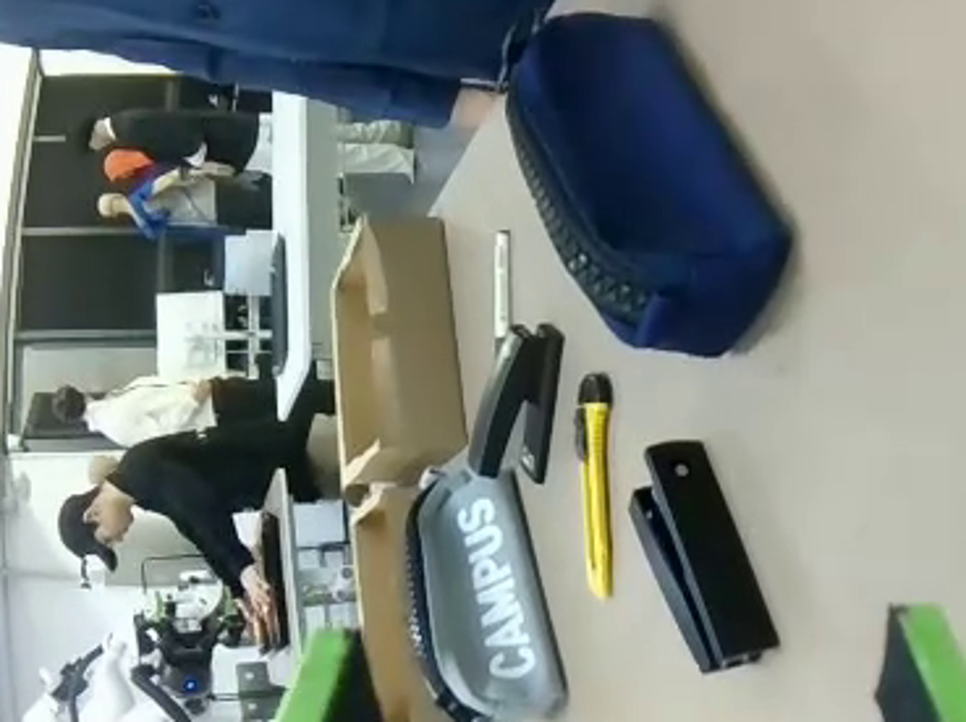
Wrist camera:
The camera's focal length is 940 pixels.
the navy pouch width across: 105 millimetres
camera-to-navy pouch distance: 440 millimetres
